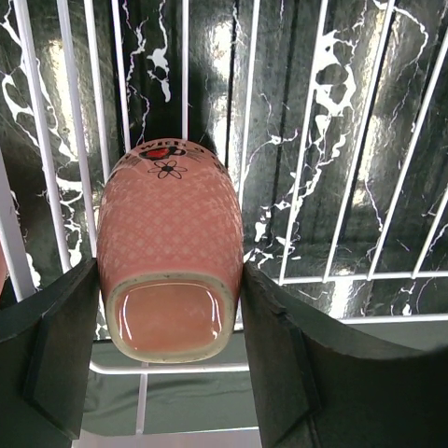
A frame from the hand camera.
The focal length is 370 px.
* **breadth of the orange mug located at (171, 231) (mm):** 53
* **depth to the orange mug located at (171, 231) (mm):** 123
